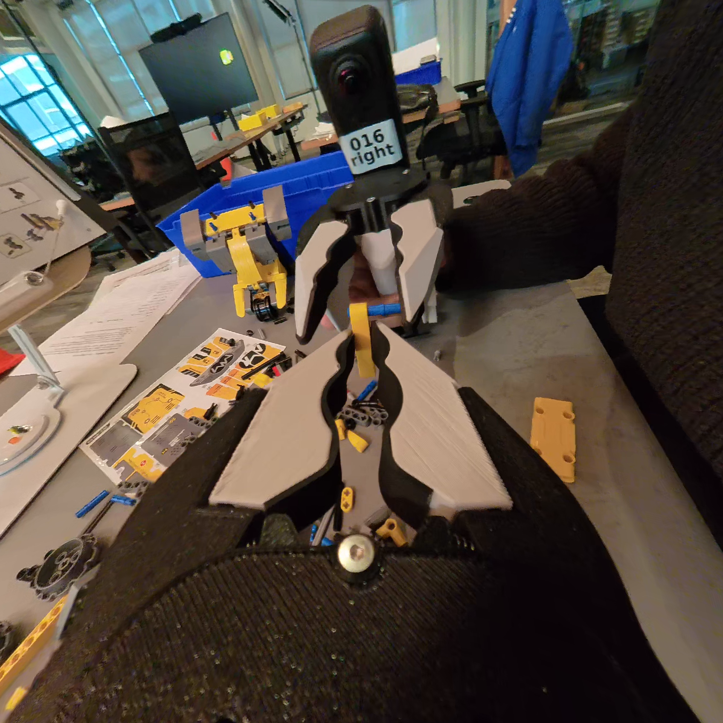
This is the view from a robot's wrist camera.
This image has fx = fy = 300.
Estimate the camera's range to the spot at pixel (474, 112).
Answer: 147.6 centimetres
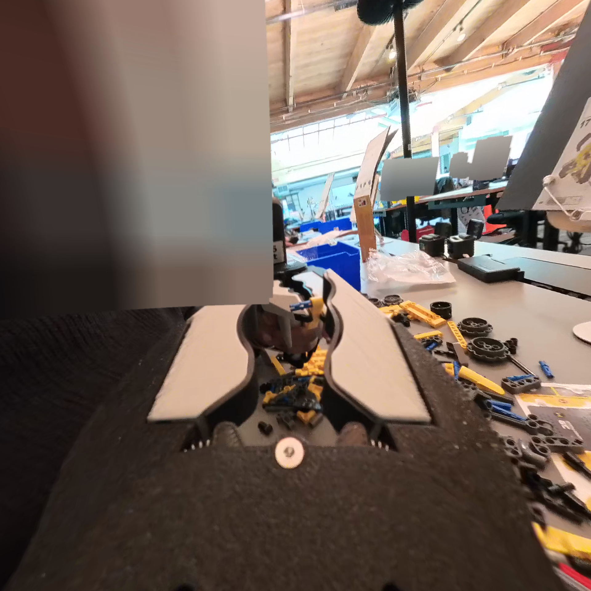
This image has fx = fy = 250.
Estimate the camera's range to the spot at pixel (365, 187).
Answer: 132.8 centimetres
